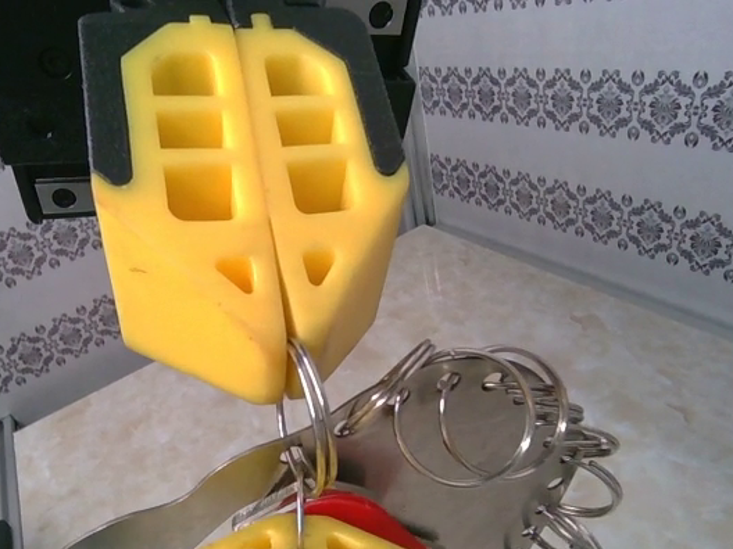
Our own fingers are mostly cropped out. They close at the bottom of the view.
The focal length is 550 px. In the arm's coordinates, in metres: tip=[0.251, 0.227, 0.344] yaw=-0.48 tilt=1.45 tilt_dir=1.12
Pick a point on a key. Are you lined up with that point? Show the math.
Key: at (347, 510)
Where the gripper would land if lowered straight down: below the picture
Offset right in the picture: about 0.007 m
Offset up in the picture: about 0.007 m
Picture right, in the arm's axes = (cos(yaw), sin(yaw)) = (cos(-0.48), sin(-0.48)) = (0.887, -0.462)
Picture up, in the arm's axes = (-sin(yaw), cos(yaw)) = (0.462, 0.887)
Move = offset right * picture right + offset up * picture up = 0.007 * (0.887, -0.462) + 0.007 * (0.462, 0.887) = (0.009, 0.003) m
New position = tip + move = (0.251, 0.227) + (0.009, 0.003) = (0.260, 0.230) m
Length of the move = sqrt(0.009^2 + 0.003^2) = 0.009 m
Lined up (within 0.02 m)? 0.009 < 0.02, so yes
